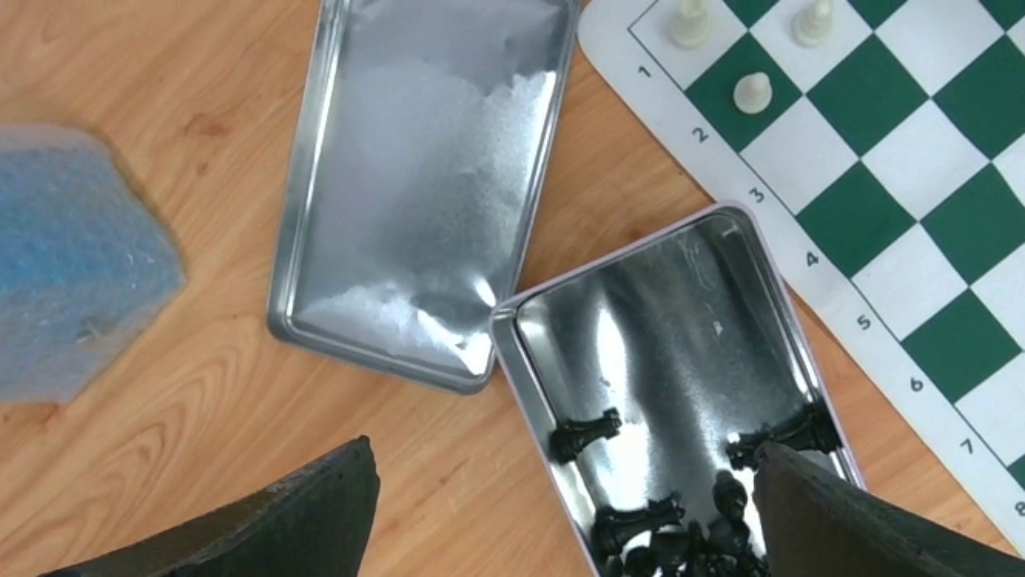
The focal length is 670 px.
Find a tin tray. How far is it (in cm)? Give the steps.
Position in the image: (435, 77)
Endpoints: (293, 150), (536, 200)
Apparent size = sqrt((536 - 293)^2 + (200 - 150)^2) = 248 px
Real size: about 12.1 cm
Distance from the camera = focal length * real size / apparent size = 670 * 12.1 / 248 = 32.7 cm
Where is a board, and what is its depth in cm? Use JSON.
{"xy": [970, 165], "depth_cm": 28.2}
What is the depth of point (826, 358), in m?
0.303
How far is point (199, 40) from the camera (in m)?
0.326
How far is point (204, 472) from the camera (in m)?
0.358
